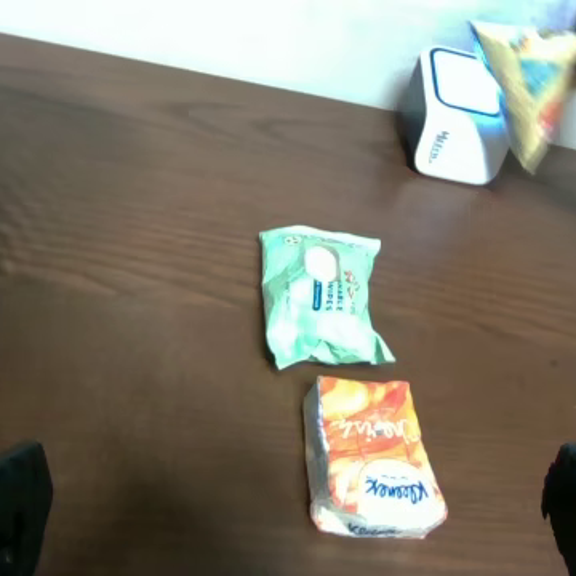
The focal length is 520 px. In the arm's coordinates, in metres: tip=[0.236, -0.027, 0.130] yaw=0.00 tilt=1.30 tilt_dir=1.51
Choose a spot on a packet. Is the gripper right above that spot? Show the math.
Packet: pixel (317, 263)
Where the gripper would land: below the picture
Gap right in the picture ≈ 0.040 m
Gap up in the picture ≈ 0.198 m
Picture right, in the arm's axes = (cos(yaw), sin(yaw)) = (cos(0.00), sin(0.00)) = (1.000, 0.000)
Picture up, in the arm's axes = (-sin(yaw), cos(yaw)) = (0.000, 1.000)
Move = gap right × picture right + gap up × picture up = 0.040 × (1.000, 0.000) + 0.198 × (0.000, 1.000) = (0.040, 0.198) m
Goal = tip + move = (0.236, -0.027) + (0.040, 0.198) = (0.276, 0.171) m
Distance to move = √(0.040² + 0.198²) = 0.202 m
Lined up (within 0.02 m)? 0.202 ≥ 0.02, so no
